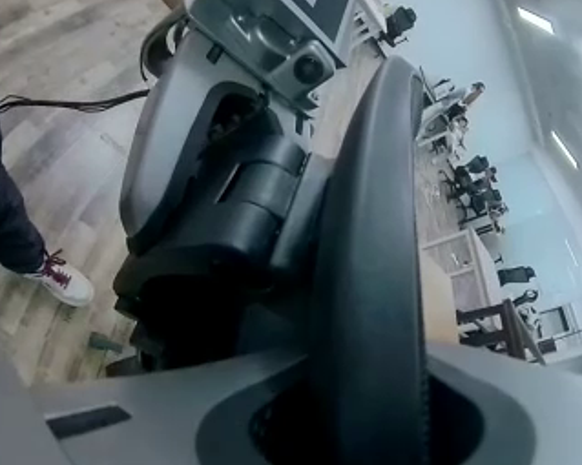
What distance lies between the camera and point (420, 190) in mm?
3796

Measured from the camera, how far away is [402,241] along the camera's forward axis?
0.087 meters

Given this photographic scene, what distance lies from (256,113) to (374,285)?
0.393 feet

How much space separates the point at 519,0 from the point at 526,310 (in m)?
5.160

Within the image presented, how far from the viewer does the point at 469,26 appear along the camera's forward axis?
11.526 feet

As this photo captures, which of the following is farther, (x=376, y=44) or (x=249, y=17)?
(x=376, y=44)

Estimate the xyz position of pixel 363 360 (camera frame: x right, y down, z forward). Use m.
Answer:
(0.022, 0.043, 0.088)

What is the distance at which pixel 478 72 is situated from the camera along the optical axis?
4083 millimetres

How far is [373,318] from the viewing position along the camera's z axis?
0.088m

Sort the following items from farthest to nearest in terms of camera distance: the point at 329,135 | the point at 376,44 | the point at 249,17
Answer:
the point at 376,44, the point at 329,135, the point at 249,17

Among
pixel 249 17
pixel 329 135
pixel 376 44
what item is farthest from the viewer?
pixel 376 44

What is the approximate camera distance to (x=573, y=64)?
2.446m

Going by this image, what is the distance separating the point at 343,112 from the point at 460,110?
2.260 metres

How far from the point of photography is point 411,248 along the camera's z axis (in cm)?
8.6

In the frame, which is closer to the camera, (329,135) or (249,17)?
(249,17)

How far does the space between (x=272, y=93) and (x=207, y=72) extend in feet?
0.139

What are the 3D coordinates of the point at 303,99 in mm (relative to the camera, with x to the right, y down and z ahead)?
(5, -83, 162)

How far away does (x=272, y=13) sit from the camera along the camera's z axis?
0.124m

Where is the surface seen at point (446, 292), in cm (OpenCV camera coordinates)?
(74.5, 32.7, 122.0)

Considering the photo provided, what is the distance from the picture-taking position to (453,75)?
436.4cm

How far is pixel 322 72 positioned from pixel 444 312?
4.197 feet

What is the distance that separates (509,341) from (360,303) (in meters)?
1.438
